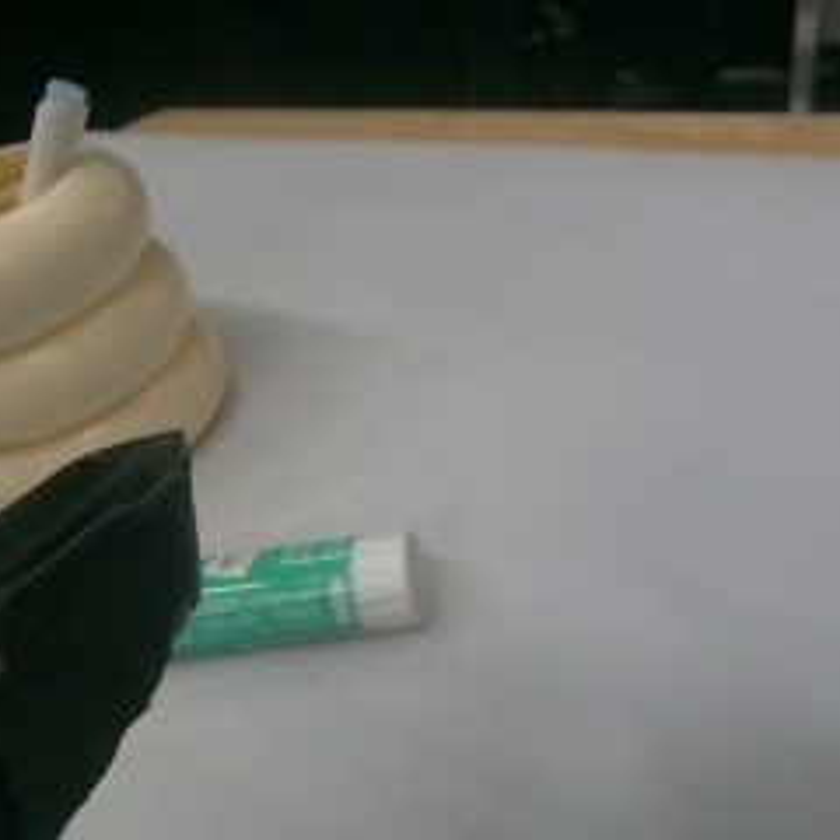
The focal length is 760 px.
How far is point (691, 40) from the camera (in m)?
1.646
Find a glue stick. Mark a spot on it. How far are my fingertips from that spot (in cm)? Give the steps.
Where the fingertips would meet: pixel (549, 464), depth ≈ 11.2 cm
Glue stick: pixel (309, 589), depth ≈ 19.2 cm
Forward = object depth - fingertip depth = 19.2 - 11.2 = 8.0 cm
Right of the fingertips ≈ -5.4 cm
Down from the fingertips ≈ 3.6 cm
Straight-line distance = sqrt(forward^2 + right^2 + down^2) = sqrt(8.0^2 + (-5.4)^2 + 3.6^2) = 10.3 cm
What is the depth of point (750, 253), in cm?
30.6
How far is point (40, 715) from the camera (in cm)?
6.1
